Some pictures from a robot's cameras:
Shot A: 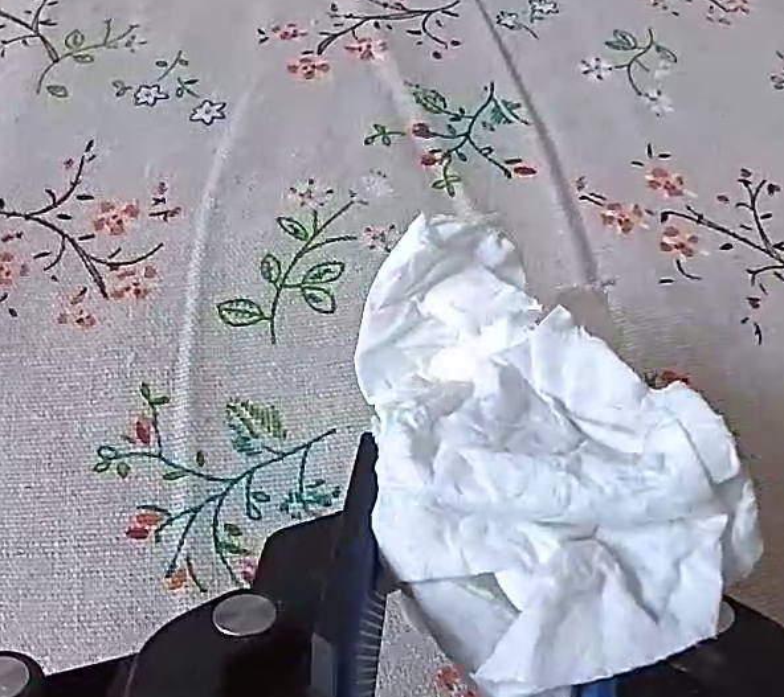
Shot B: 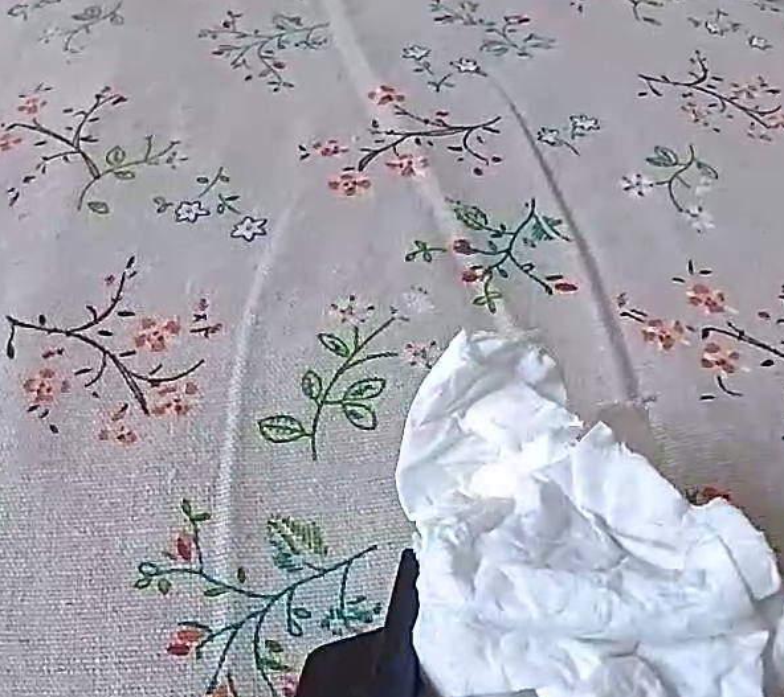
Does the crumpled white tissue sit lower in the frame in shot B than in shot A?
Yes.
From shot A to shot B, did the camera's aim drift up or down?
Up.
